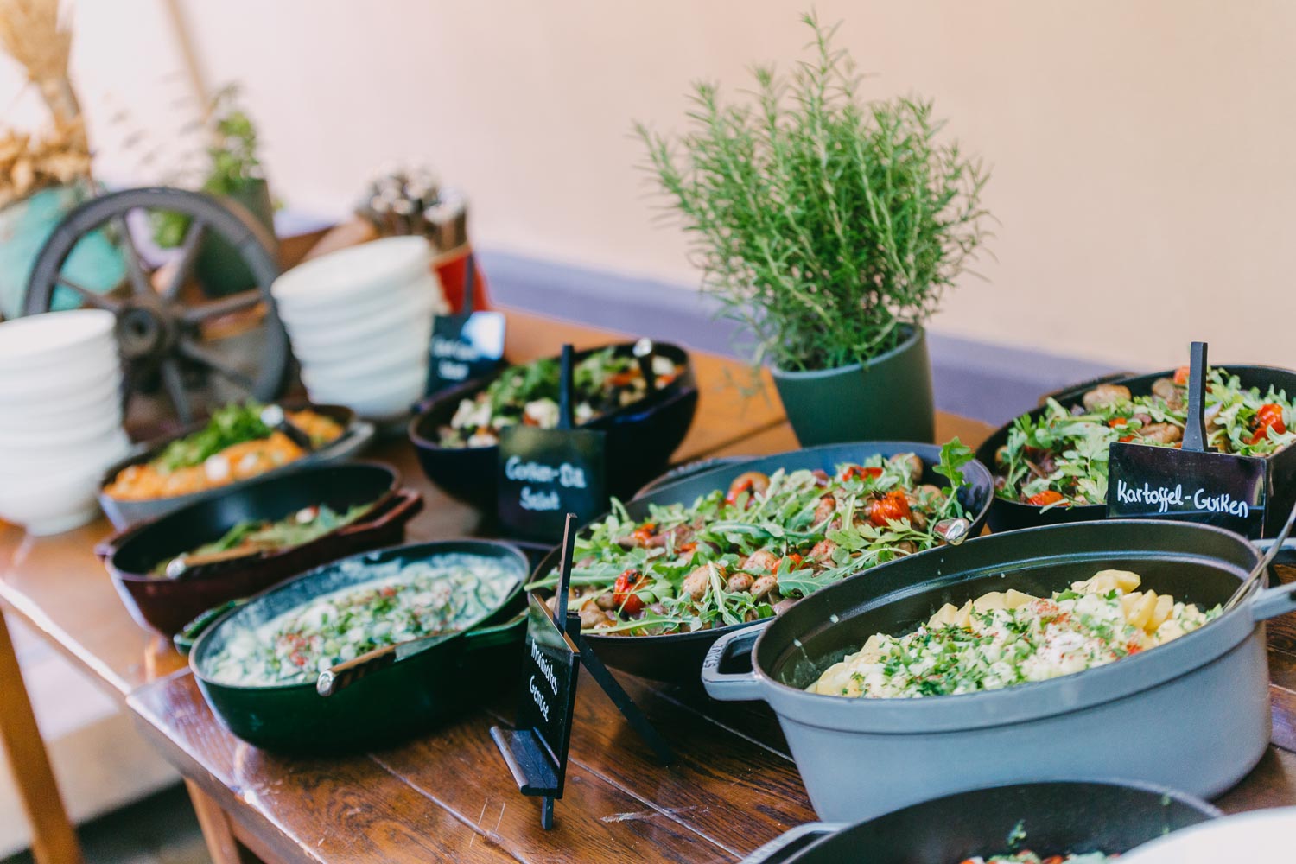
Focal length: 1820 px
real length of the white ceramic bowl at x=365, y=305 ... 0.6 ft
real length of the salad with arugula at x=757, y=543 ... 1.1 ft
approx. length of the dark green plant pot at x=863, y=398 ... 0.4 ft
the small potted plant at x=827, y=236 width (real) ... 1.1 ft
